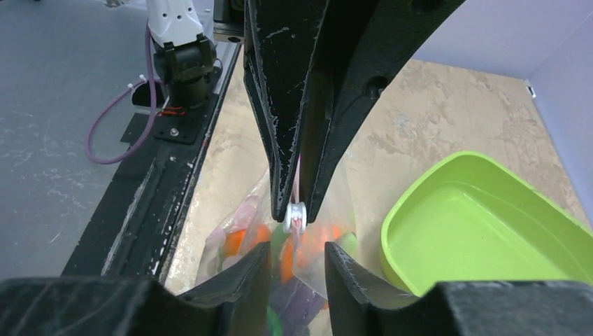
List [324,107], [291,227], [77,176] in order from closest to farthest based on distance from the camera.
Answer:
[324,107], [291,227], [77,176]

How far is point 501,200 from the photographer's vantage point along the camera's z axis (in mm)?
509

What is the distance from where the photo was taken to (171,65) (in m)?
0.442

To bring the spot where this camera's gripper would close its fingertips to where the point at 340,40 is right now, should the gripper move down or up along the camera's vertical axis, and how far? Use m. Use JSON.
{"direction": "up", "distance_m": 0.077}

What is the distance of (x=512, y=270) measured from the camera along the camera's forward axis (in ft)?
1.562

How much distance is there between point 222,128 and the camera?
55.3 centimetres

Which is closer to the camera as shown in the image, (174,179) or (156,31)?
(156,31)

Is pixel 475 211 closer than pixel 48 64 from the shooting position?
Yes

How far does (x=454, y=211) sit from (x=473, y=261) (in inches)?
3.38

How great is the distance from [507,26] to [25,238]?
3.207 feet

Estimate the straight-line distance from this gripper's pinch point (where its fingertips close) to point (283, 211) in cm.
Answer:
1.9

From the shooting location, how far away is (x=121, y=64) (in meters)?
0.592

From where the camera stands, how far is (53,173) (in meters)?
0.452

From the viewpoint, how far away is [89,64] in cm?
58.2

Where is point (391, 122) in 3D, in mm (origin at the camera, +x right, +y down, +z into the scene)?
(184, -100, 618)

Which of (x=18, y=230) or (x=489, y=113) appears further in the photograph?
(x=489, y=113)

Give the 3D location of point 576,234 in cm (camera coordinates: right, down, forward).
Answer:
(41.3, 9.5, 45.1)

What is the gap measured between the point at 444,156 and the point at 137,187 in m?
0.548

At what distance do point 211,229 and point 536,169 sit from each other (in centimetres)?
63.2

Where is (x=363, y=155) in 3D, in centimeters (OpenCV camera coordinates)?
(11.4, -3.1, 56.4)

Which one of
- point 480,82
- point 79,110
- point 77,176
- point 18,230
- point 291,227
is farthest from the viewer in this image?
point 480,82

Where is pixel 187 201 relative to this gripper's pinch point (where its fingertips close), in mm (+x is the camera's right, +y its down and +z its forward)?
(-175, 9, 321)

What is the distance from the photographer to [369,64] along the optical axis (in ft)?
0.313

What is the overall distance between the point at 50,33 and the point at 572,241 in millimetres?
1014

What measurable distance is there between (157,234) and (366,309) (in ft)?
1.418

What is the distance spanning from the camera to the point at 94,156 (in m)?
0.479

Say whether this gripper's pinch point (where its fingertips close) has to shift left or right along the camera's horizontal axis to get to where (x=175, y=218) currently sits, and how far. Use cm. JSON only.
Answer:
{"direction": "left", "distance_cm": 18.5}
